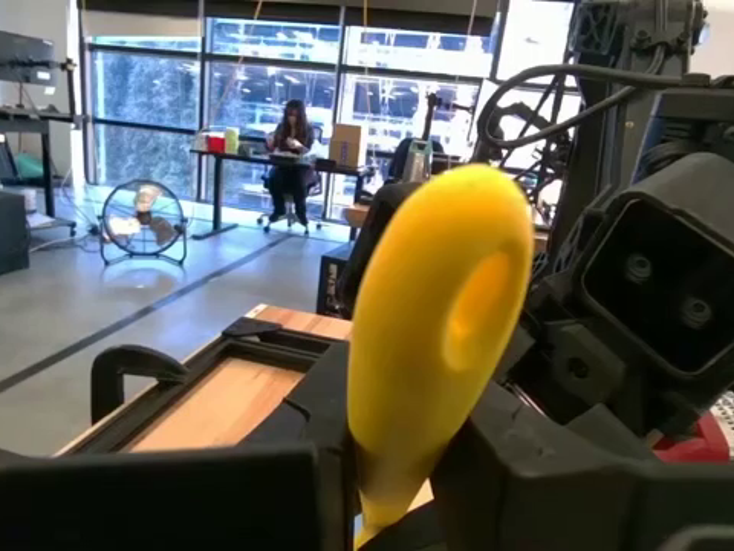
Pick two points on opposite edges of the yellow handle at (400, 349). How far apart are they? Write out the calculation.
Actual size ≈ 2.1 cm
Opposite edges: (351, 334), (489, 377)
Size in pixels = √((489 - 351)² + (377 - 334)²) = 145 px
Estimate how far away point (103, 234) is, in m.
3.55
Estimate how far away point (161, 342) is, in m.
2.48
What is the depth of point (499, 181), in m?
0.06
